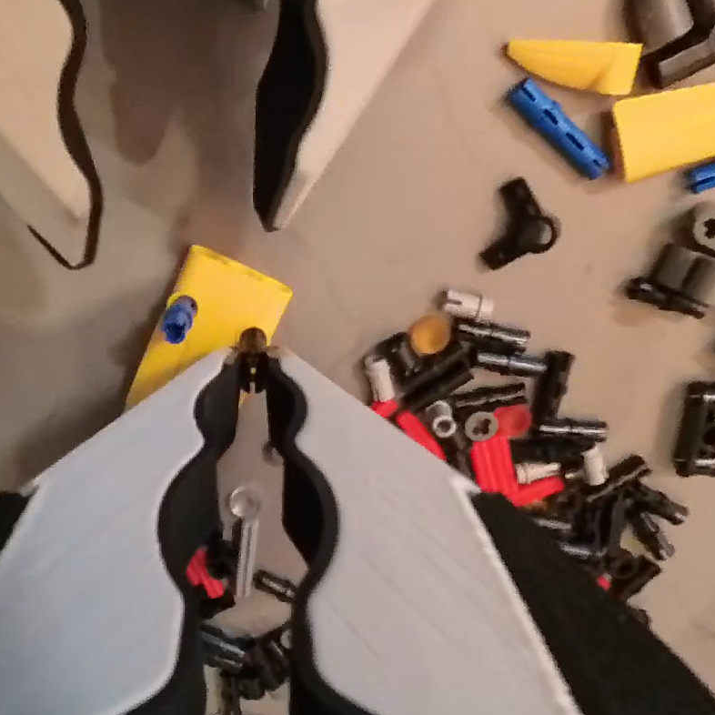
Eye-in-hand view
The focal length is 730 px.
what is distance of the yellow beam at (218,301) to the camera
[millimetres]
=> 154 millimeters.
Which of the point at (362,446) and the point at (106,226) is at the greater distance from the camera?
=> The point at (106,226) is further.
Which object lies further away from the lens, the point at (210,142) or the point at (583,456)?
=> The point at (583,456) is further.
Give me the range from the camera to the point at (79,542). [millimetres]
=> 83 millimeters, roughly.
